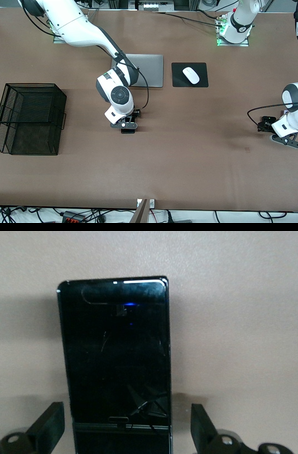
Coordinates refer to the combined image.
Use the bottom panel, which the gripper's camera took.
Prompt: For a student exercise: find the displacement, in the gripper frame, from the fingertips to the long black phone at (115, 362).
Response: 0.3 in to the left, 1.6 in up and 0.8 in back

